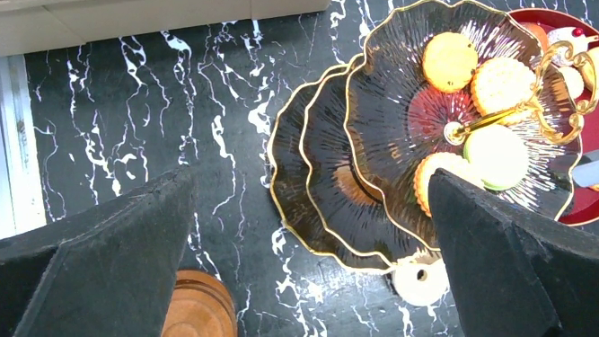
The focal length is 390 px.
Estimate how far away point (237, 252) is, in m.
0.458
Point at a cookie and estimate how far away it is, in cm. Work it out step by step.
Location: (449, 58)
Edges: (438, 89), (459, 34)
Span in pixels = √((459 − 438)² + (89 − 34)²) = 59 px
Physical span ≈ 4.2 cm
Distance from the camera = focal length × physical span ÷ span in pixels = 390 × 4.2 ÷ 59 = 27.8 cm
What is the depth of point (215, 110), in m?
0.482
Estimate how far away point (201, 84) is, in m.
0.485
